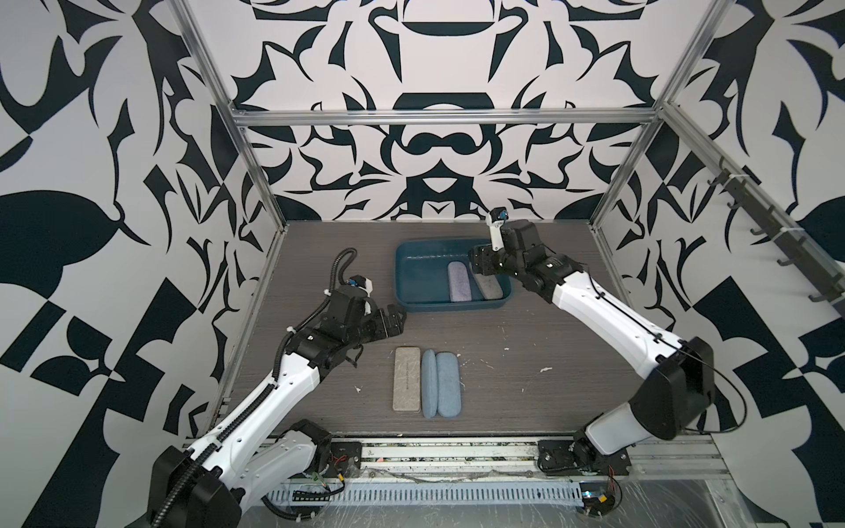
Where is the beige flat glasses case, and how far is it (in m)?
(406, 379), 0.839 m
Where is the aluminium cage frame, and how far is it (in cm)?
(710, 154), 75.4 cm
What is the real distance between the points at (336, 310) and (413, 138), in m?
0.640
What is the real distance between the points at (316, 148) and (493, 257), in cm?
66.8
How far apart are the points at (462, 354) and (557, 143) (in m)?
0.704
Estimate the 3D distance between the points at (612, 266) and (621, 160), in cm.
36.0
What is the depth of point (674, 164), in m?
0.902
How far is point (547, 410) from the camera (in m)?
0.835
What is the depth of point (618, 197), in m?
1.158
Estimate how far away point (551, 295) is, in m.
0.577
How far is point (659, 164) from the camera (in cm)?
98.8
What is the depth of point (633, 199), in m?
1.071
